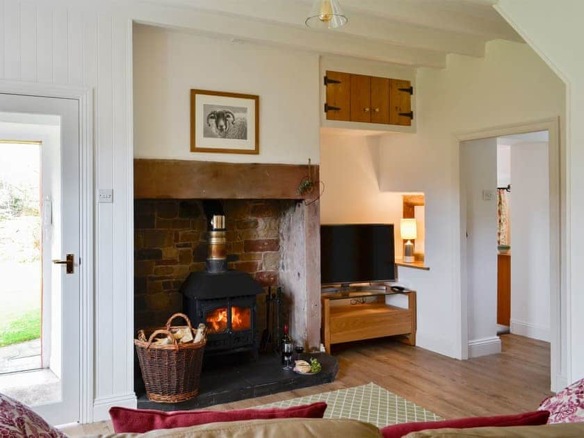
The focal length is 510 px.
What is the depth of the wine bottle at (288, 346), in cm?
421.9
